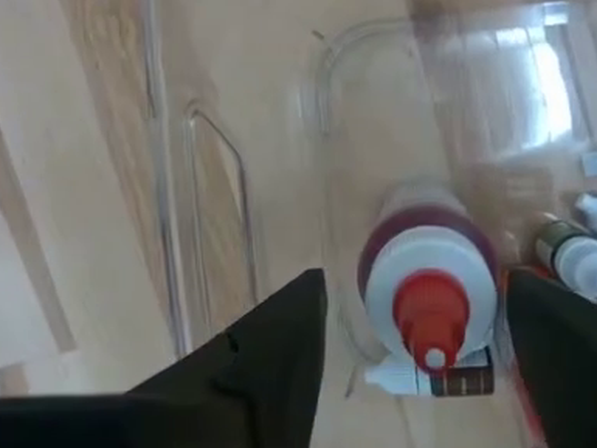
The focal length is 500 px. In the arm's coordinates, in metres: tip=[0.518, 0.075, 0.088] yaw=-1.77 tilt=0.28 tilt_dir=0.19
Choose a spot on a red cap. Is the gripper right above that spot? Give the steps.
Red cap: at (431, 307)
Where the gripper would land: (417, 285)
Gap right in the picture: about 0.003 m
Gap up in the picture: about 0.001 m
Picture right, in the arm's axes = (cos(yaw), sin(yaw)) = (cos(-1.77), sin(-1.77)) = (-0.198, -0.980)
Picture up, in the arm's axes = (-sin(yaw), cos(yaw)) = (0.980, -0.198)
Move = gap right * picture right + gap up * picture up = 0.003 * (-0.198, -0.980) + 0.001 * (0.980, -0.198) = (0.000, -0.003) m
Goal = tip + move = (0.518, 0.075) + (0.000, -0.003) = (0.518, 0.072) m
Distance to move = sqrt(0.000^2 + (-0.003)^2) = 0.003 m
Lined up (within 0.02 m)? 0.003 < 0.02, so yes
